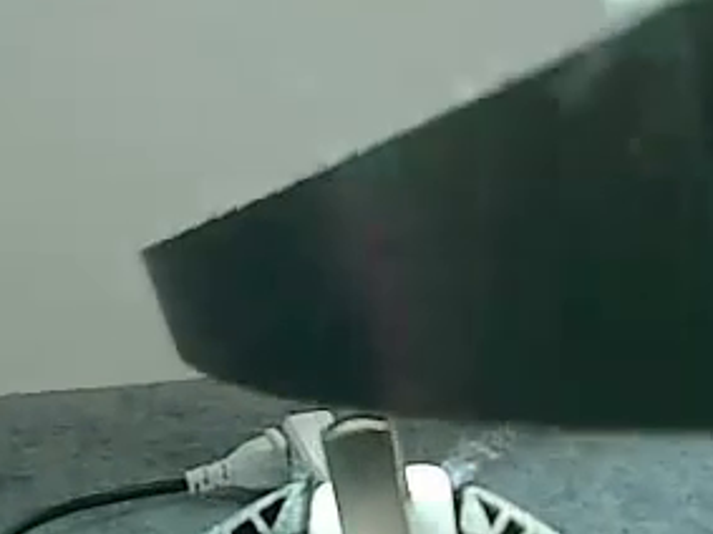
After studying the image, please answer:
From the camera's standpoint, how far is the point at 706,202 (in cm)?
5.9

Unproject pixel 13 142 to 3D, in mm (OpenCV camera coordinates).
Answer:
(-135, -49, 458)

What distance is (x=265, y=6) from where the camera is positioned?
490mm

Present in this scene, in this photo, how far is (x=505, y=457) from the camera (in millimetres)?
482

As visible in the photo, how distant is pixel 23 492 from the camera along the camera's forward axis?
0.414 meters

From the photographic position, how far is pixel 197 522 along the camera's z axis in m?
0.407

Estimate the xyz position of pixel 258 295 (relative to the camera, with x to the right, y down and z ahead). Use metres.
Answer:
(-0.008, 0.002, 0.092)

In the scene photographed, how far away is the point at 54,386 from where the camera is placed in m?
0.492

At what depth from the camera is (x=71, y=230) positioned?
479 mm

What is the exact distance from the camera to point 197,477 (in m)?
0.427

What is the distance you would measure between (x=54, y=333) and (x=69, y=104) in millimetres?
97

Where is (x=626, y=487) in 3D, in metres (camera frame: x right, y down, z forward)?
(0.113, 0.092, 0.469)

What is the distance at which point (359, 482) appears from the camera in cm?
11.3

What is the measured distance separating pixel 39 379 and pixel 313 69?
0.180 metres
